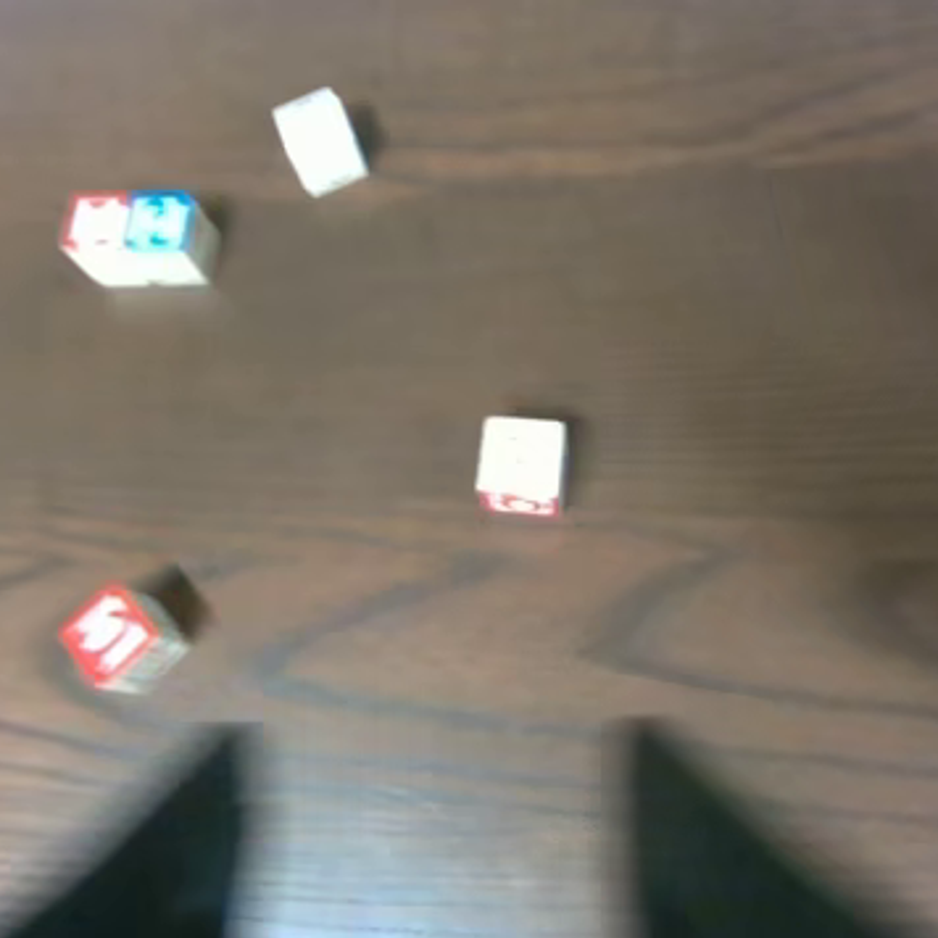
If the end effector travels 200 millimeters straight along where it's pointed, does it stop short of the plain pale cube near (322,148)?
Yes.
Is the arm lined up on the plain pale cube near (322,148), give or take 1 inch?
No.
